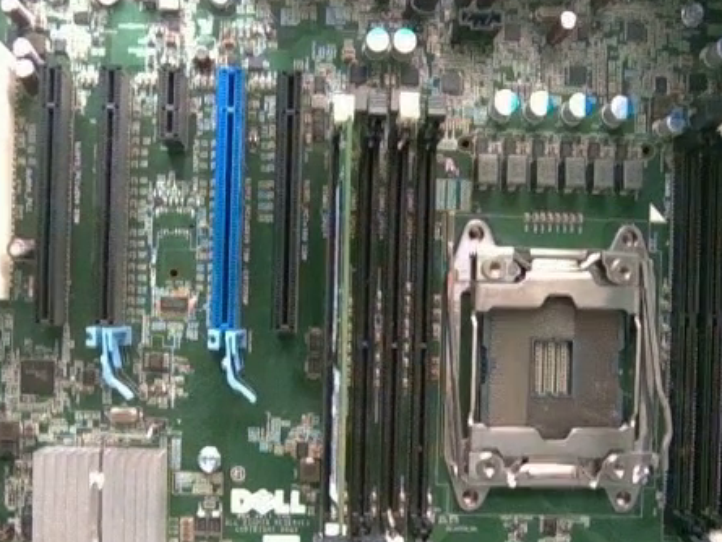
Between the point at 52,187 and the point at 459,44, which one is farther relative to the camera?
the point at 459,44

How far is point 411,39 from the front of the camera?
229 millimetres

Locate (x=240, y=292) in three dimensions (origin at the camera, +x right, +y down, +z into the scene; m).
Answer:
(-0.043, 0.008, 0.225)

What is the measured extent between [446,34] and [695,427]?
0.169 metres

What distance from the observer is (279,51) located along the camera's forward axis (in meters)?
0.234

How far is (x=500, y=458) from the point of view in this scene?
22.5cm

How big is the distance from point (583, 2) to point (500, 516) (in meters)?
0.190

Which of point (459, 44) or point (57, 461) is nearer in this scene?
point (57, 461)

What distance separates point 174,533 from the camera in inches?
8.56

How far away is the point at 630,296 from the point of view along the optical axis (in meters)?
0.230

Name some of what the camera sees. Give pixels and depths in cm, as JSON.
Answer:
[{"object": "green motherboard", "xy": [210, 408], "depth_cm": 22.2}, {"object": "finned bare-metal heatsink", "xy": [98, 508], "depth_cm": 20.8}]

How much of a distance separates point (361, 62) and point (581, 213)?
9.7cm

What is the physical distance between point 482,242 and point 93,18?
0.529 ft

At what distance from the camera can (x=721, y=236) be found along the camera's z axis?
0.789ft

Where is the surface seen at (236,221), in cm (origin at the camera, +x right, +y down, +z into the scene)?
(-4.3, -1.7, 22.1)

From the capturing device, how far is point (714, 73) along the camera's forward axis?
9.75 inches

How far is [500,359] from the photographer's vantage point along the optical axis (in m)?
0.229
